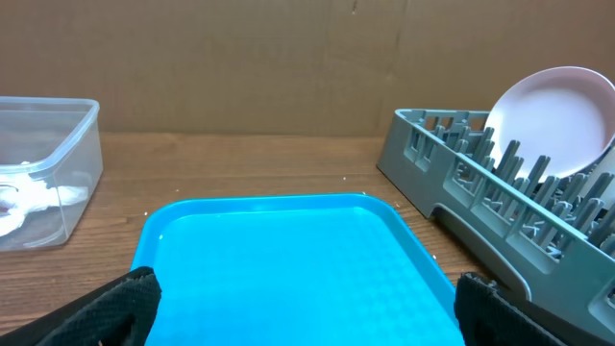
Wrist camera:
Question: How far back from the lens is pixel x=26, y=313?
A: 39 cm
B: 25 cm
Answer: B

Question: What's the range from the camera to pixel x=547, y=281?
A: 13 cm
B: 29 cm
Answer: B

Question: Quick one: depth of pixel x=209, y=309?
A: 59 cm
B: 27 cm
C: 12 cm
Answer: B

